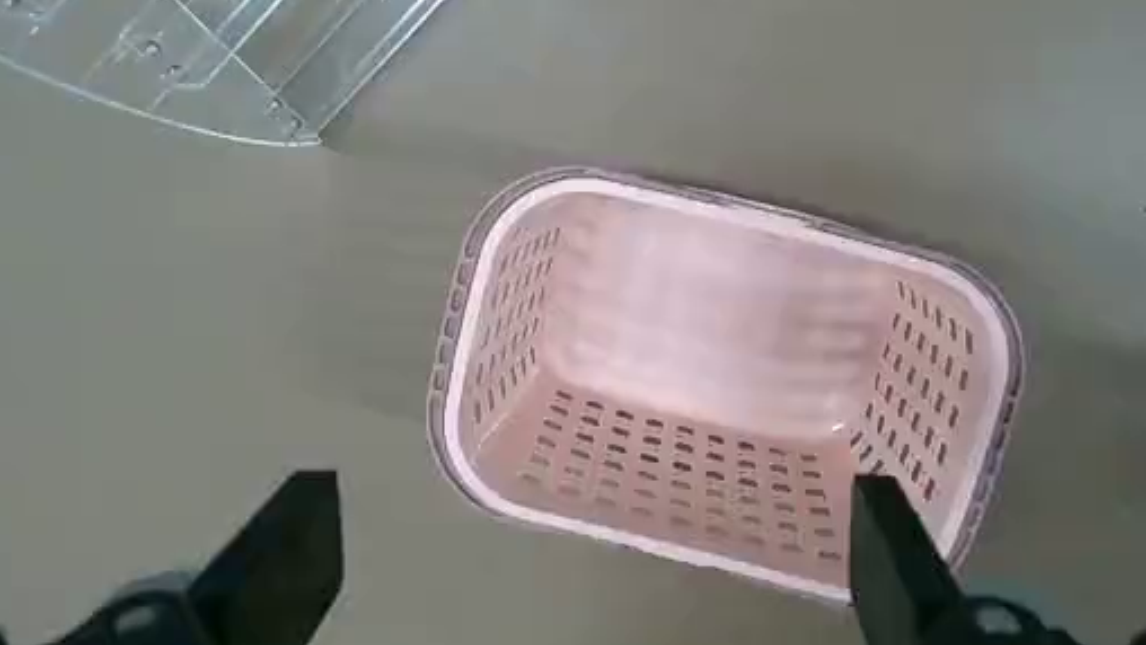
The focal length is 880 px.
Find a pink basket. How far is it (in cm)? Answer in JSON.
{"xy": [675, 366], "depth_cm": 63.0}
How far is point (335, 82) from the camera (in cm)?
62.1
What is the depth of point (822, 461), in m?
0.607
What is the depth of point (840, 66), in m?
0.606
